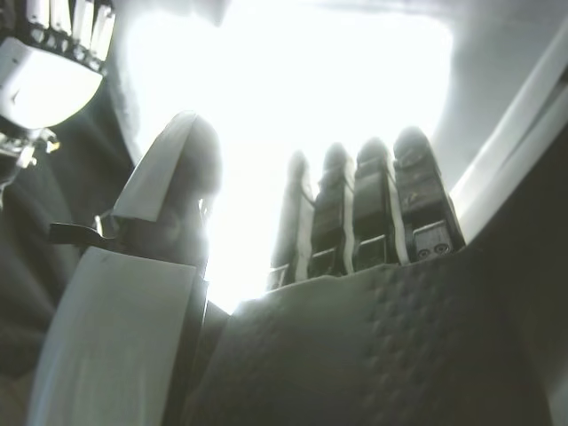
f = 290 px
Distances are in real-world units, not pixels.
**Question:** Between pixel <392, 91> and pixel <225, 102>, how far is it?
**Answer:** Approx. 23.9 centimetres

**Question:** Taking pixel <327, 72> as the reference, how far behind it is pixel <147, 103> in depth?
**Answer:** Approx. 15.4 centimetres

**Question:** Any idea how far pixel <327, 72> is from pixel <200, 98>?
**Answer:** Approx. 21.2 centimetres

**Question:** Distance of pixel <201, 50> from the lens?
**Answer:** Approx. 40.1 centimetres

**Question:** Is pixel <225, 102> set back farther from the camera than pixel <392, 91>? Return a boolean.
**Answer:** True

